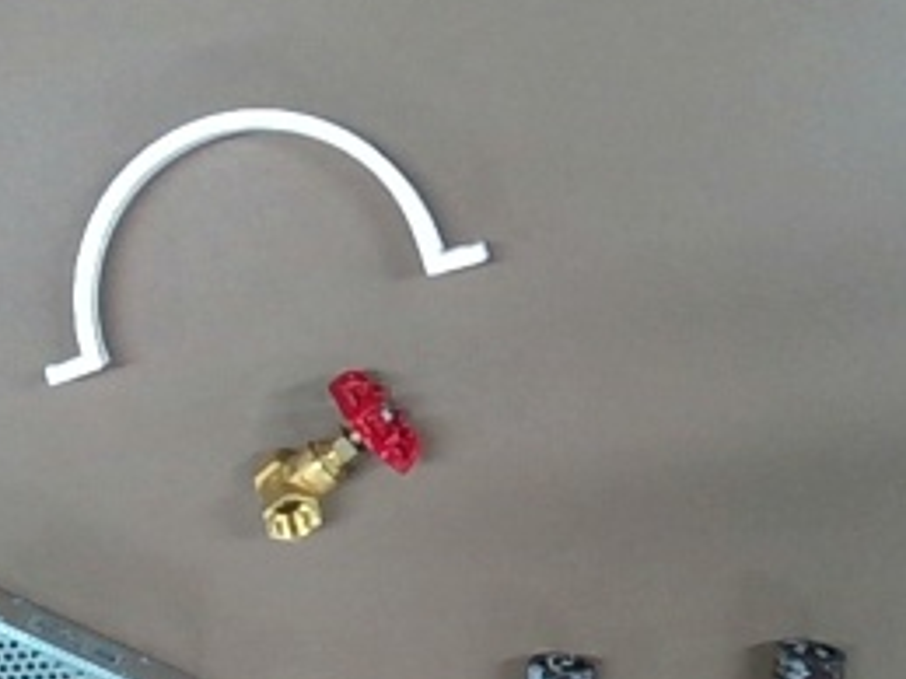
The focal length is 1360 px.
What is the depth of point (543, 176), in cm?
60.1
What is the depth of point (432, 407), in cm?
61.6
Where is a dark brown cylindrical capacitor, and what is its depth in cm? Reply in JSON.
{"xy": [806, 666], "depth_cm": 59.7}
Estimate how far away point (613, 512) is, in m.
0.620
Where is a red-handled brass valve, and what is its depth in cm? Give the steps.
Pixel: (295, 481)
Edge pixels: (261, 495), (396, 408)
Size in the image = √((396 − 261)² + (495 − 408)²) = 161 px
Physical size ≈ 7.2 cm
Depth = focal length × physical size ÷ size in the image = 1360 × 7.2 ÷ 161 = 60.8 cm
